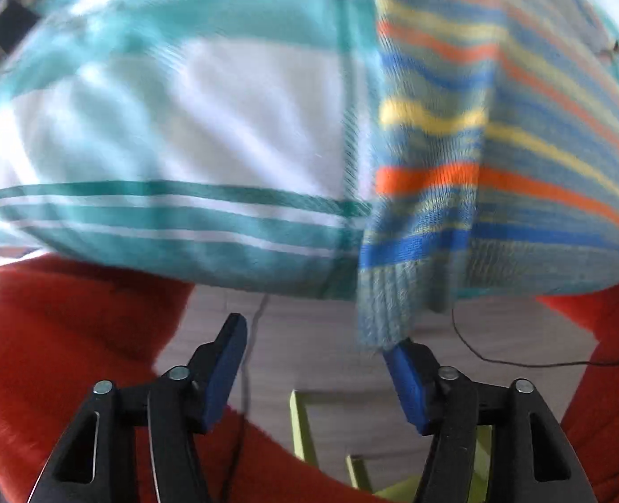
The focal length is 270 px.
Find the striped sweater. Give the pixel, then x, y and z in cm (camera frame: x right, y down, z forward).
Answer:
(515, 167), at (10.4, -4.2, 10.5)

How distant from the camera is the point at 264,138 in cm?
10.0

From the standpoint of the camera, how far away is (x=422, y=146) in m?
0.10

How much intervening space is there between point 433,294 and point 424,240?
0.03 meters

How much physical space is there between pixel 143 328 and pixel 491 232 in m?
0.20

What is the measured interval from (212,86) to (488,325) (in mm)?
776

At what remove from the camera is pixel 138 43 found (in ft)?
0.33

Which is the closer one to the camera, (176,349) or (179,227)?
(179,227)

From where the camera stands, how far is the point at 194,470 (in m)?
0.04

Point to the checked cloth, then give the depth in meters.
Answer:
(182, 131), 0.097 meters

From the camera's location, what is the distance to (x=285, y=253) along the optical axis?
0.12 m

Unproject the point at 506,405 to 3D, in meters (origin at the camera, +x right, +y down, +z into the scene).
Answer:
(0.064, 0.051, 0.062)

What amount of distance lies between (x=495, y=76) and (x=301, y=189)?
0.13 m

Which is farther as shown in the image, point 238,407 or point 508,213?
point 238,407

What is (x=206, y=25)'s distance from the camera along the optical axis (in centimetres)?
10.4

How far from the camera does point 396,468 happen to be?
1.904 feet

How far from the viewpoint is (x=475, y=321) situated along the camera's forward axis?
0.60 m

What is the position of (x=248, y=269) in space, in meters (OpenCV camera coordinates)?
(-0.028, 0.008, 0.123)

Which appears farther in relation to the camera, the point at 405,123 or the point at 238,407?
the point at 238,407
